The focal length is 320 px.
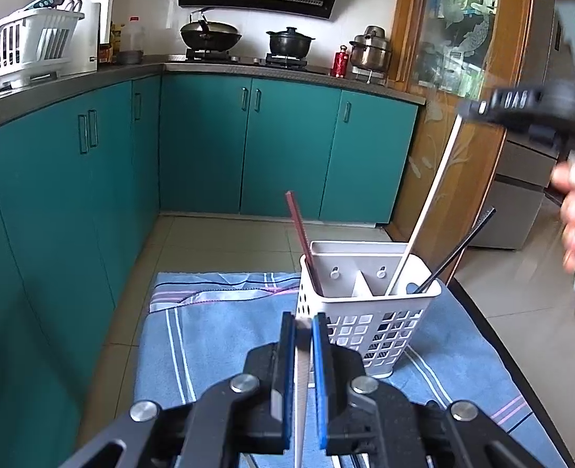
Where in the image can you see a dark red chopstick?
[300, 226]

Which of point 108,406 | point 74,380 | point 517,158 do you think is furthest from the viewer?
point 517,158

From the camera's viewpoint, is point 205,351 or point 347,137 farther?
point 347,137

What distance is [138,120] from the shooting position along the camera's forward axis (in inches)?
41.95

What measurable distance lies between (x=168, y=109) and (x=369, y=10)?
1.357 meters

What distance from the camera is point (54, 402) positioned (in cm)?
50.4

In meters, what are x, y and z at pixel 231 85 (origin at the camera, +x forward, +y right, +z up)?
(1.327, -0.253, 0.660)

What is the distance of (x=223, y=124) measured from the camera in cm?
141.5

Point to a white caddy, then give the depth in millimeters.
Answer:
(368, 321), 313 millimeters

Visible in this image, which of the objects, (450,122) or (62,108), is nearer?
(62,108)

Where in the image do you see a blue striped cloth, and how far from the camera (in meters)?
(197,337), 0.410 meters

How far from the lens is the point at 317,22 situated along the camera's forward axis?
1.633 m

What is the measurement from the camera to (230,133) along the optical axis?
56.83 inches

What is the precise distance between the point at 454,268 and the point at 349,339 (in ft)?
3.492

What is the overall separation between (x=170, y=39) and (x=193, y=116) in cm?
67.5

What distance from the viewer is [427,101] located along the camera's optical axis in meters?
1.436

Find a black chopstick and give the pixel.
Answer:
[460,247]

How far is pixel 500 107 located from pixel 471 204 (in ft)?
3.627

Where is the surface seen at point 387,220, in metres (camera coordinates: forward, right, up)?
(1.803, 0.574, 0.082)

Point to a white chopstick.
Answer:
[430,200]

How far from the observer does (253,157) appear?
1520 mm

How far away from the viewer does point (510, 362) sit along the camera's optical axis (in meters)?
1.000
